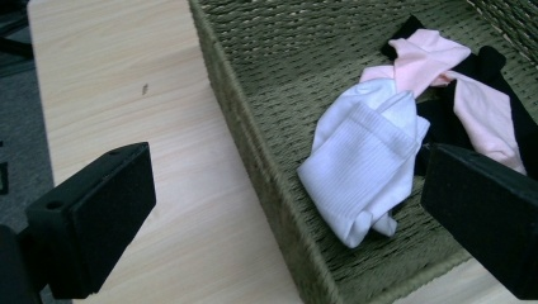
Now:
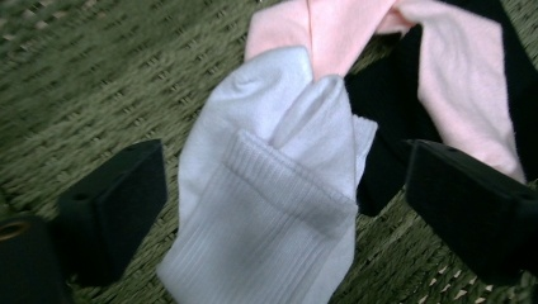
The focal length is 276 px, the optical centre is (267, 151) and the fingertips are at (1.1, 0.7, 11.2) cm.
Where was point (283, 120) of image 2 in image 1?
[381, 105]
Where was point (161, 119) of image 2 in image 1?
[309, 104]
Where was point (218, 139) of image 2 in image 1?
[344, 111]
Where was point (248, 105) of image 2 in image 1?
[363, 97]
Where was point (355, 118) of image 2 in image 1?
[418, 116]
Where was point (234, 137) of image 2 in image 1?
[356, 105]
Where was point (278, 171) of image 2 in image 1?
[380, 120]
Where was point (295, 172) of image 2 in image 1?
[388, 121]
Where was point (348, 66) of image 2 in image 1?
[415, 94]
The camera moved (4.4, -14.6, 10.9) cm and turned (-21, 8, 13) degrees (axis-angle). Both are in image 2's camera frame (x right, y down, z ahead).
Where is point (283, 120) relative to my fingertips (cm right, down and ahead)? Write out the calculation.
Match in image 1: (381, 105)
Lens distortion: small
With the camera's turn undone = (381, 105) rotated by (21, -8, -13) degrees = (325, -30)
Shift in y = -30 − 120 = -150 px
Pixels from centre = -30 − 151 = -181 px
Depth = (focal length × move down − pixels from centre × move ahead) ÷ shift = (276 × (-14.6) − (-181) × 10.9) ÷ (-150) = (-4029.6 − (-1972.9)) ÷ (-150) = -2056.7 ÷ (-150) = 13.7 cm
Right of the camera = (x − centre x) × depth ÷ focal length = (283 − 267) × 13.7 ÷ 276 = 0.8 cm
Down from the camera = (y − centre y) × depth ÷ focal length = (120 − 151) × 13.7 ÷ 276 = -1.5 cm
From the fingertips = (right, down, depth) − fingertips = (0.8, -1.5, 13.7) − (1.1, 0.7, 11.2) = (-0.3, -2.2, 2.5) cm
Is that point where the fingertips would close? no
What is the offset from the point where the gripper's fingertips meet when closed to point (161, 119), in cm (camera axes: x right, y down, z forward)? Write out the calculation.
Match in image 1: (309, 104)
Lens distortion: small
With the camera's turn undone = (309, 104) rotated by (21, -8, -13) degrees = (247, -16)
Shift in y = -16 − 119 = -135 px
Pixels from centre = -16 − 151 = -167 px
Depth = (focal length × move down − pixels from centre × move ahead) ÷ shift = (276 × (-14.6) − (-167) × 10.9) ÷ (-135) = (-4029.6 − (-1820.3)) ÷ (-135) = -2209.3 ÷ (-135) = 16.4 cm
Right of the camera = (x − centre x) × depth ÷ focal length = (161 − 267) × 16.4 ÷ 276 = -6.3 cm
Down from the camera = (y − centre y) × depth ÷ focal length = (119 − 151) × 16.4 ÷ 276 = -1.9 cm
From the fingertips = (right, down, depth) − fingertips = (-6.3, -1.9, 16.4) − (1.1, 0.7, 11.2) = (-7.4, -2.6, 5.2) cm
Is that point where the fingertips would close? no
